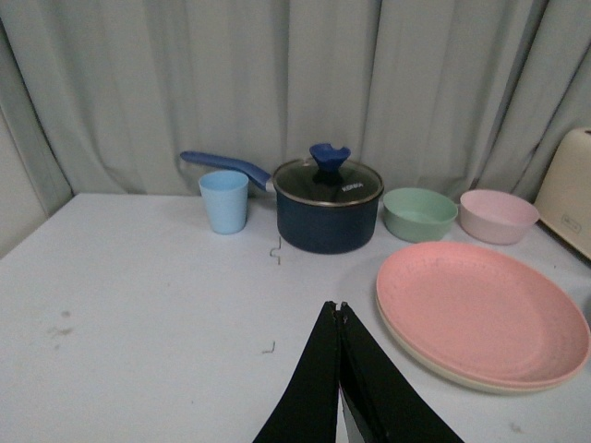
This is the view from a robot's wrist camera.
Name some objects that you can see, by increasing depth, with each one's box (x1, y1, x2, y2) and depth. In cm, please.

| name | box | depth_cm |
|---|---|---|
| pink plate | [377, 242, 591, 393] | 43.8 |
| light blue cup | [199, 171, 248, 234] | 54.6 |
| dark blue saucepan | [180, 143, 383, 254] | 54.9 |
| cream toaster | [535, 128, 591, 259] | 58.7 |
| pink bowl | [460, 189, 539, 245] | 64.7 |
| green bowl | [383, 188, 458, 243] | 64.7 |

